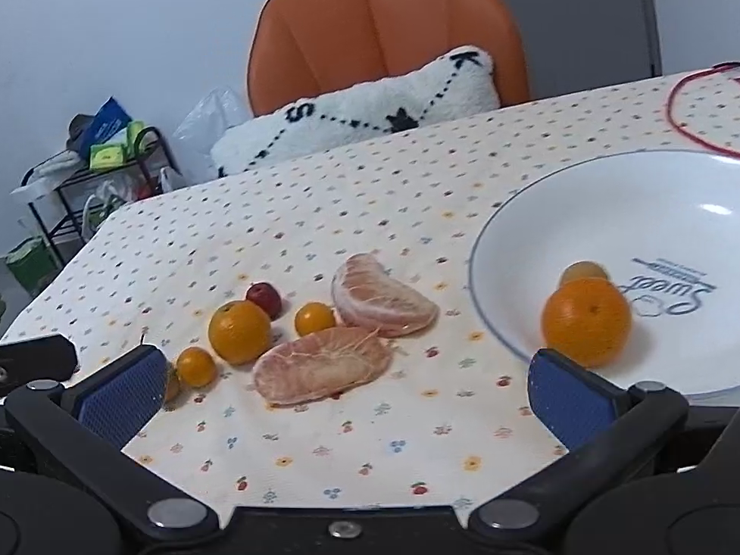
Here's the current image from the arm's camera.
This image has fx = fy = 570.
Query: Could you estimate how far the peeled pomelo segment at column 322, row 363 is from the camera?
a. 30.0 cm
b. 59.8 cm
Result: a
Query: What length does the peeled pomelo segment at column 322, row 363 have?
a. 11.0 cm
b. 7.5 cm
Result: b
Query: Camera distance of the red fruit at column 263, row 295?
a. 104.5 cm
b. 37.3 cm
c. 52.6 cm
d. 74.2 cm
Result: b
